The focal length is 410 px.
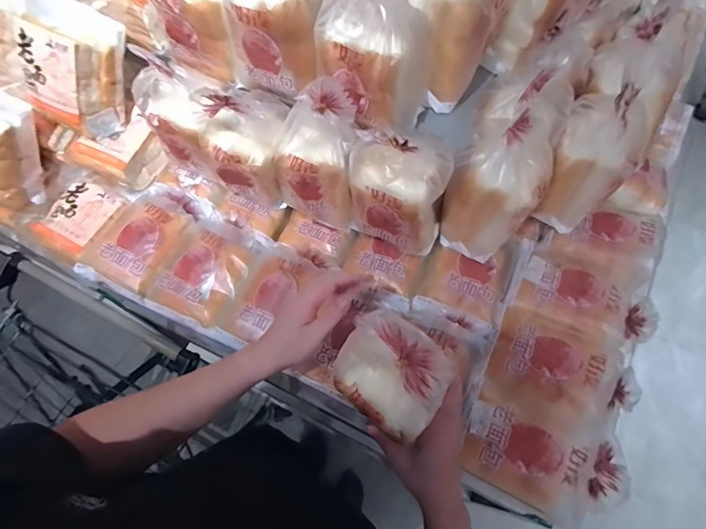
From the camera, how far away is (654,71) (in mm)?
641

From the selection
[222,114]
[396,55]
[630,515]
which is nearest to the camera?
[396,55]

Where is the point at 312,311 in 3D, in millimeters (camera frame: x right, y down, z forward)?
(-47, 54, 480)

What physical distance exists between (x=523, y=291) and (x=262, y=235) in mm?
473

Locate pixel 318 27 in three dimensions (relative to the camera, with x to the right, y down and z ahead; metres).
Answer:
(-0.046, -0.316, 0.549)

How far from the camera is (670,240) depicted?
5.282ft

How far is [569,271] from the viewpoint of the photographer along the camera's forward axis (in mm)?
687

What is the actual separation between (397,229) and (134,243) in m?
0.452

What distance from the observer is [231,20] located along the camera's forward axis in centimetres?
58.7

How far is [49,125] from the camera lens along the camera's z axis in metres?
0.756

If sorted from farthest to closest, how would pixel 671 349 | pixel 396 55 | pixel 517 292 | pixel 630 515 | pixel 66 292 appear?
1. pixel 671 349
2. pixel 630 515
3. pixel 66 292
4. pixel 517 292
5. pixel 396 55

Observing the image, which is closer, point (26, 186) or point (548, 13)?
point (548, 13)

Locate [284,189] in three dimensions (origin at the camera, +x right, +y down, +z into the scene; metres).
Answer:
(-0.120, -0.132, 0.718)

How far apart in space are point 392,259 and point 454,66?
321 mm

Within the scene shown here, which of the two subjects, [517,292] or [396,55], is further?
[517,292]

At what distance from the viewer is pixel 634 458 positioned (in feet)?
4.726

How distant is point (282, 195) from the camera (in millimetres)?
733

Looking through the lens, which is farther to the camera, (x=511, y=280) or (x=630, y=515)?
(x=630, y=515)

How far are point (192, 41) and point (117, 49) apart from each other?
15.4 centimetres

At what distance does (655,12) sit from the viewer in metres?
0.652

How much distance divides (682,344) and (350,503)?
1.307 m

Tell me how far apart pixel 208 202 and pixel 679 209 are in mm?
1842

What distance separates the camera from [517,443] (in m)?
0.582
